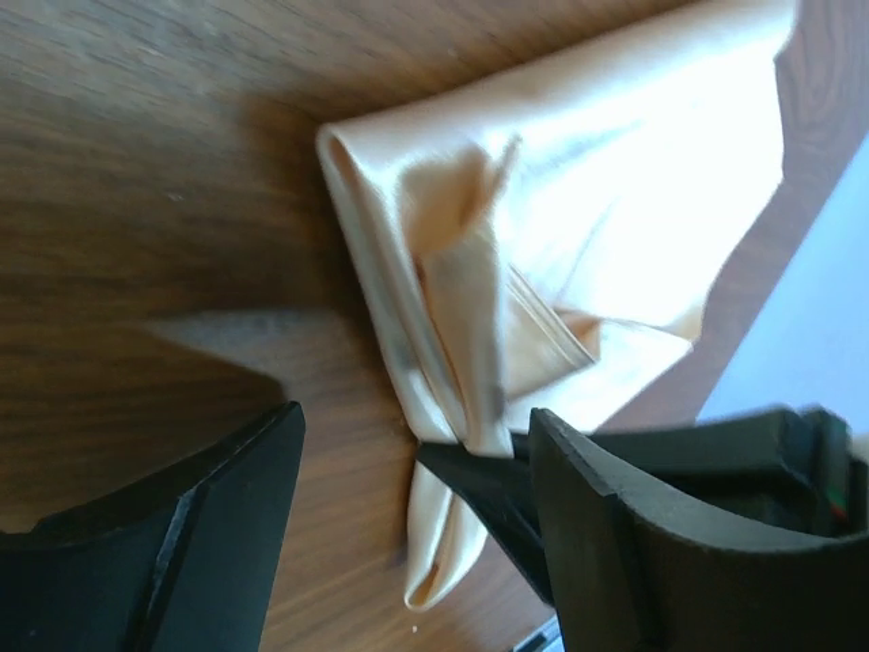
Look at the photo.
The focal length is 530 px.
* **the soft peach-orange cloth napkin at 545,216 side-to-side offset:** 4 centimetres to the right
* **fingertip plane to the soft peach-orange cloth napkin at 545,216:** 7 centimetres
